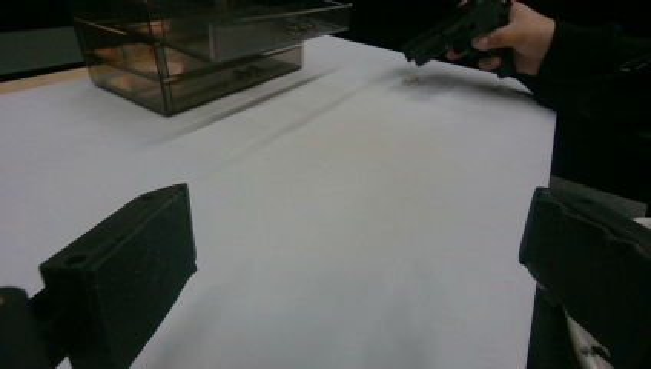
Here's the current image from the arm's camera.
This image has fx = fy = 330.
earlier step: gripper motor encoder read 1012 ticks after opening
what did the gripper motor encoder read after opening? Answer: 1012 ticks
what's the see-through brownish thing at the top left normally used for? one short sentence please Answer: it's used for storing and organizing small items in drawers.
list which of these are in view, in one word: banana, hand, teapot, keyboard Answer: hand
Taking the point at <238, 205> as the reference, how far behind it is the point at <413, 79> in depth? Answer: ~10.3 inches
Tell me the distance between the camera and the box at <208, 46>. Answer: ~10.6 inches
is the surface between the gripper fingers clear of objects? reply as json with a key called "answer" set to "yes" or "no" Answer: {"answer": "yes"}
